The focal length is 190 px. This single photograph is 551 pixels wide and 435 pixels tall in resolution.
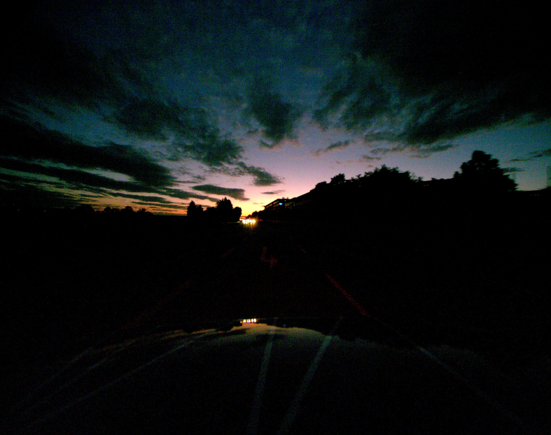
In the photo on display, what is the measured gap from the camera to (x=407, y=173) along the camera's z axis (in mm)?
27066

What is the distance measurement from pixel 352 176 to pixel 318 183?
14.4 meters

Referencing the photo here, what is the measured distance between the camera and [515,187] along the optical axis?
87.2 ft

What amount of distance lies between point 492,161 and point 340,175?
83.7ft

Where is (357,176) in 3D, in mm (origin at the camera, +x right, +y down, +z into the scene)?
(17106, -9203, 41097)

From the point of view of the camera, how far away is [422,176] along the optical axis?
25460 millimetres

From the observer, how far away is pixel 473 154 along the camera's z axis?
31.6m

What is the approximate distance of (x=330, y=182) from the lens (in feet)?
162

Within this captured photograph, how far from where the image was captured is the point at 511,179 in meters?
29.1

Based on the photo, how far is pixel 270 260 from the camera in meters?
7.78

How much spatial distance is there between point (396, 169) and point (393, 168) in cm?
319

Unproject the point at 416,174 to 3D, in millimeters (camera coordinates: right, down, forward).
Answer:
(18555, -5955, 25703)

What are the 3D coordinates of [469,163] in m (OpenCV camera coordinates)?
(31.67, -9.31, 31.77)

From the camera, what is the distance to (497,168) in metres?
30.5

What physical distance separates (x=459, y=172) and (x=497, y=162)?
4614 millimetres

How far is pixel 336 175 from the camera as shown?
1916 inches

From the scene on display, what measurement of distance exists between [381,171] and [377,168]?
0.80 metres
